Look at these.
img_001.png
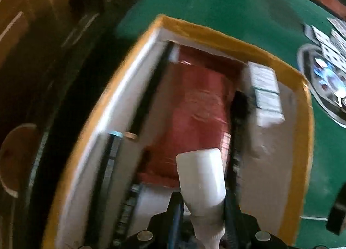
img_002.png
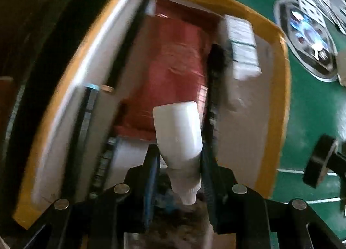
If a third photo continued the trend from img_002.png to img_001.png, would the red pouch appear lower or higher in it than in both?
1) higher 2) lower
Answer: 2
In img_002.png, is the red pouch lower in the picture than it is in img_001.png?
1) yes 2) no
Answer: 2
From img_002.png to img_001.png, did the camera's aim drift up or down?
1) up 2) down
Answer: 1
